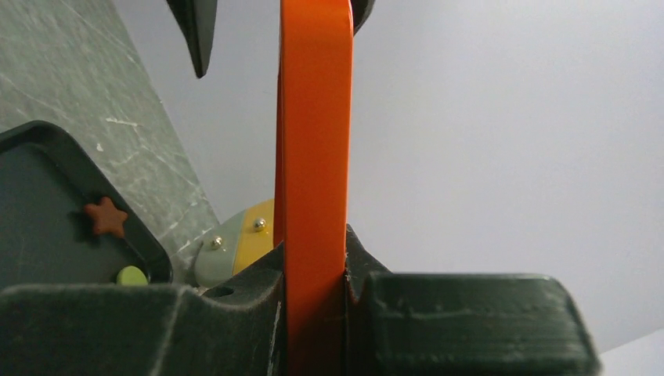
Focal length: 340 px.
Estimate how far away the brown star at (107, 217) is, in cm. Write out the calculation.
Real size ≈ 4.7 cm
Edges: (100, 200), (116, 236)
Apparent size = √((116 − 100)² + (236 − 200)²) = 39 px
Depth = focal length × real size / apparent size = 340 × 4.7 / 39 = 41.0 cm
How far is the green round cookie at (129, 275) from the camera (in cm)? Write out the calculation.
Real size ≈ 3.4 cm
Edges: (117, 275), (145, 275)
Apparent size = 145 − 117 = 28 px
Depth = focal length × real size / apparent size = 340 × 3.4 / 28 = 41.3 cm
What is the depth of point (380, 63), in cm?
72.1
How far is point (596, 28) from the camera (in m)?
0.72
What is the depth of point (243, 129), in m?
0.73
